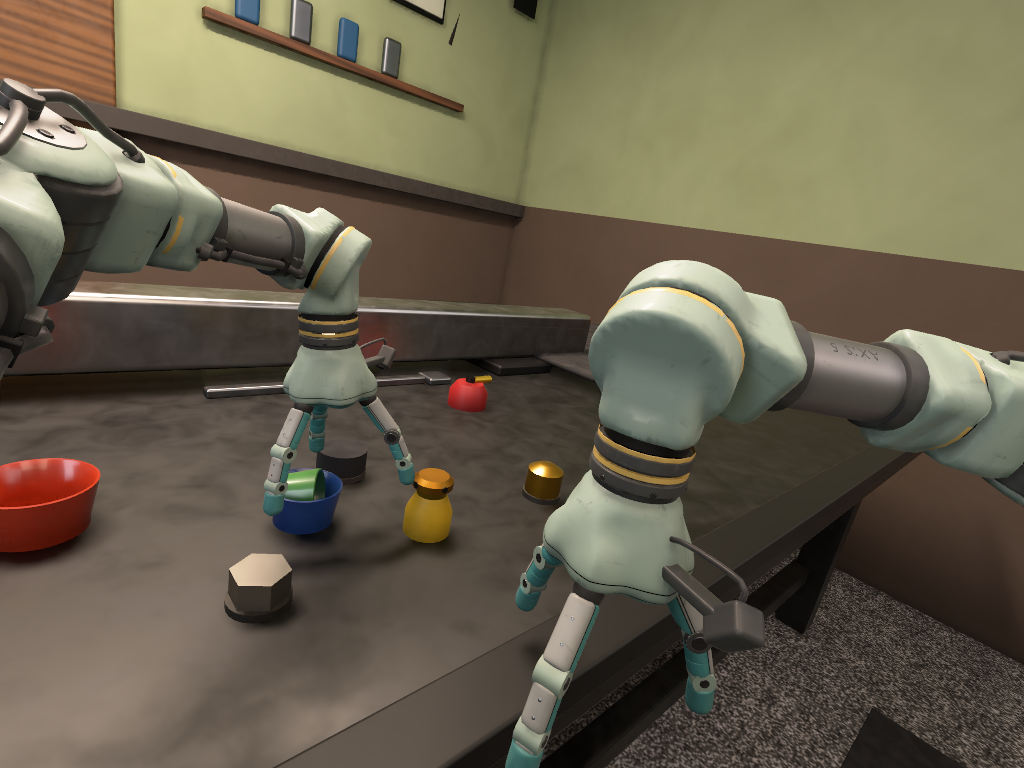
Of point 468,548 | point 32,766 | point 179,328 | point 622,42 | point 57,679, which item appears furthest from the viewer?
point 622,42

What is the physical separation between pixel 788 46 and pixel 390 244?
2.206 metres

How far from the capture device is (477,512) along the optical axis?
2.269 feet

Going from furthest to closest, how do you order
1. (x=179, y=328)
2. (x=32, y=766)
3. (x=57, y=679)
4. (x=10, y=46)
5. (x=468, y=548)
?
1. (x=10, y=46)
2. (x=179, y=328)
3. (x=468, y=548)
4. (x=57, y=679)
5. (x=32, y=766)

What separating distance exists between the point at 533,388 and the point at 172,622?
95.2cm

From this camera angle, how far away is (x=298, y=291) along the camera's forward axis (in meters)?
2.831

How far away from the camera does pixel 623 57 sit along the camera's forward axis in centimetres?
296.7

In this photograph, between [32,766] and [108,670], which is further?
[108,670]

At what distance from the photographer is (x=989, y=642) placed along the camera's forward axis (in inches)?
77.67

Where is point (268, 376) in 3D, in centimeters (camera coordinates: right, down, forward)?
(-48.6, -1.5, 104.7)

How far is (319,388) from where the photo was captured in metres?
0.524

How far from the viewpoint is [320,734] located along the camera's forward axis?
368 millimetres

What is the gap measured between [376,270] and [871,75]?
252.6cm

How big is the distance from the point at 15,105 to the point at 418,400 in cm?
85.5

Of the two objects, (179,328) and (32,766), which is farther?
(179,328)

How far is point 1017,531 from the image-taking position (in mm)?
1898

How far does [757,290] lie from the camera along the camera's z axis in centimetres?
251.0

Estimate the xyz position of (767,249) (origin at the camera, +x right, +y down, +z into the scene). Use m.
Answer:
(1.201, -0.632, 2.466)

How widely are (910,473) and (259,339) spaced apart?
7.919 feet

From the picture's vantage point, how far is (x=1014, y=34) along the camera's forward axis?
1.828m

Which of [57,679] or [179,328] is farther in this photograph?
[179,328]

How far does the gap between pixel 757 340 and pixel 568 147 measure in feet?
11.022

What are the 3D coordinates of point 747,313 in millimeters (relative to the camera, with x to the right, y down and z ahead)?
(127, -38, 282)
